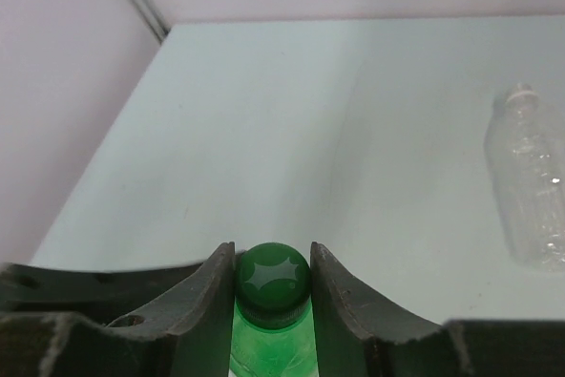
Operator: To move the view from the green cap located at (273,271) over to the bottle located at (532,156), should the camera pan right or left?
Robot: right
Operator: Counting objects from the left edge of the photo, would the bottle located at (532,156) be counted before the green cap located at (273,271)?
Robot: no
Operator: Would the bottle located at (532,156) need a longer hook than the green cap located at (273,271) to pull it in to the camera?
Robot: yes
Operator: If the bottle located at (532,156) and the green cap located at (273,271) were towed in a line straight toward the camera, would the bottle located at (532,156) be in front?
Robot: no
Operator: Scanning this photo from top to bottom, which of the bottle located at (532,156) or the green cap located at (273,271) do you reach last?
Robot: the green cap
